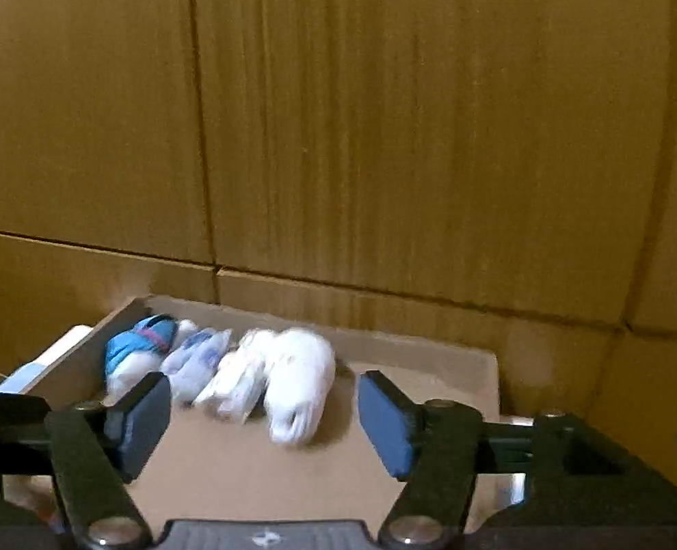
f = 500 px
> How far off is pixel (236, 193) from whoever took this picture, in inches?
Around 16.5 in.
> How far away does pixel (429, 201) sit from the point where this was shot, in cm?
Maybe 37.9 cm.
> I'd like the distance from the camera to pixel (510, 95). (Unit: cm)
It's about 32.4 cm away.
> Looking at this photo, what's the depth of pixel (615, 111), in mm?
Close to 306 mm.
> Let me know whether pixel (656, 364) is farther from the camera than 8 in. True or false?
true
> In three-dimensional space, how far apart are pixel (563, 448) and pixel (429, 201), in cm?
approx 31.0 cm
